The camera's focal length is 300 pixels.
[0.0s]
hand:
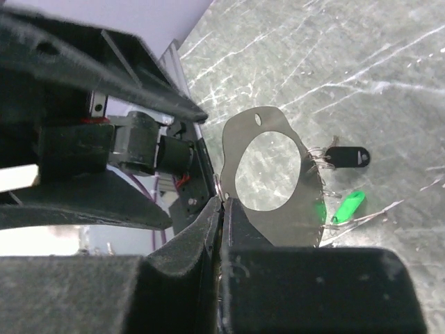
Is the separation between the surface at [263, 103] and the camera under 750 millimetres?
yes
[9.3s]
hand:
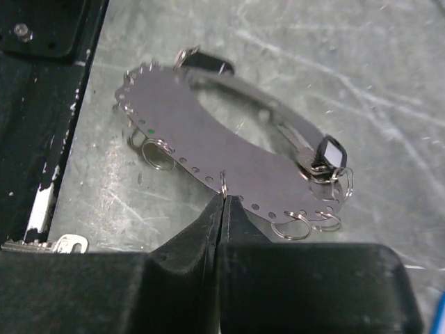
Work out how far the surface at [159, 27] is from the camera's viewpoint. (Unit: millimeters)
roughly 271 millimetres
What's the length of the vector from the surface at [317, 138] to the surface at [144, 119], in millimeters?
roughly 129 millimetres
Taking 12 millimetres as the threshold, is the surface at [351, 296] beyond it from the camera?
yes
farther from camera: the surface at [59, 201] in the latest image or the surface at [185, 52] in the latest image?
the surface at [185, 52] in the latest image
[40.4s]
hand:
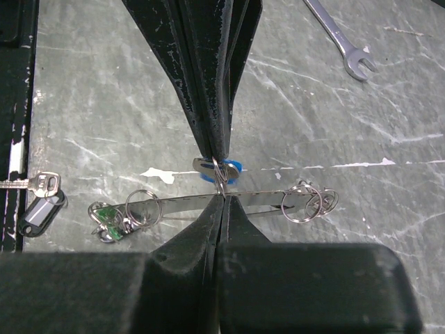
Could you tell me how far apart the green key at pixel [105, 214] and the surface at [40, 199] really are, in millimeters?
roughly 59 millimetres
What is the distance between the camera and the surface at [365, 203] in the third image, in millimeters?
roughly 368 millimetres
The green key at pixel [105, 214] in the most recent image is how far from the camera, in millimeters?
roughly 292 millimetres
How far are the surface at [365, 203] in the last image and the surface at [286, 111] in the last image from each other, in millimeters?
roughly 153 millimetres
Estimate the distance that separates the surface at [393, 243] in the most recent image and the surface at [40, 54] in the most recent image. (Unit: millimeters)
roughly 458 millimetres
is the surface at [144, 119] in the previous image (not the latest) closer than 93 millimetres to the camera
no
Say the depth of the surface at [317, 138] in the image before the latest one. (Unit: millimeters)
roughly 228 millimetres
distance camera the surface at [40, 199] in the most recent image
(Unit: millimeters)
roughly 285 millimetres
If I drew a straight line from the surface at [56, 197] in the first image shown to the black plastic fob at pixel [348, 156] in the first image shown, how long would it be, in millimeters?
roughly 267 millimetres
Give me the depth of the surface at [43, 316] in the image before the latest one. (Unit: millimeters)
roughly 32 millimetres
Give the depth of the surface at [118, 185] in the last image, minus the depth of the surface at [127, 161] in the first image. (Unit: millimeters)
-118 millimetres
